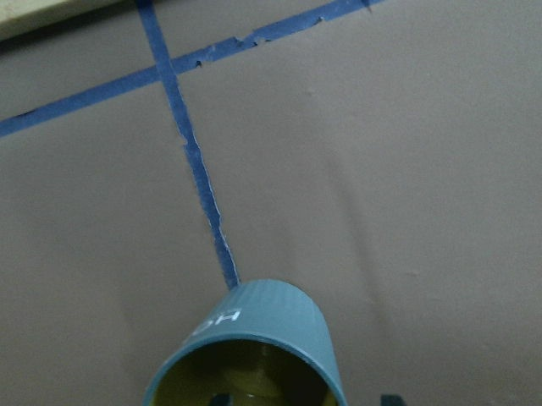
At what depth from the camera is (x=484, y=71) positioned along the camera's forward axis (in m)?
0.221

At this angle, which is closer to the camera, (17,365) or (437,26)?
(437,26)

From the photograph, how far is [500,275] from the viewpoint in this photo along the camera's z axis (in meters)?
0.227

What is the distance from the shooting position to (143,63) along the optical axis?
228 millimetres

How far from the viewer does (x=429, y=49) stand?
0.220 m

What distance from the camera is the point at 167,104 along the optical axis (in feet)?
0.746

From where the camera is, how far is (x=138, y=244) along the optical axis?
233mm

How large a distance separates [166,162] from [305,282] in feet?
0.351

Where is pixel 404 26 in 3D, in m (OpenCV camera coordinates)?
(0.075, -0.099, 0.219)

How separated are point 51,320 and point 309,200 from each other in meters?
0.176

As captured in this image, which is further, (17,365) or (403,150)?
(17,365)

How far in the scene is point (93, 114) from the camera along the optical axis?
23.0 cm

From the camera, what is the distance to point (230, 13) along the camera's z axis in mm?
223

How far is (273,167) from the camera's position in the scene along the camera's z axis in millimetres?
222

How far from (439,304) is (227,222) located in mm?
132

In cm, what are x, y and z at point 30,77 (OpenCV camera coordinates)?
(-14.3, -7.4, 23.2)

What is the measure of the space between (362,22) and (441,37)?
46 mm

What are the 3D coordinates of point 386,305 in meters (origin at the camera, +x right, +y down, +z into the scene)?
(0.067, 0.060, 0.226)

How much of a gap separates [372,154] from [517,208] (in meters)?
0.090

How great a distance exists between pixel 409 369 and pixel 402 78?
0.169 metres
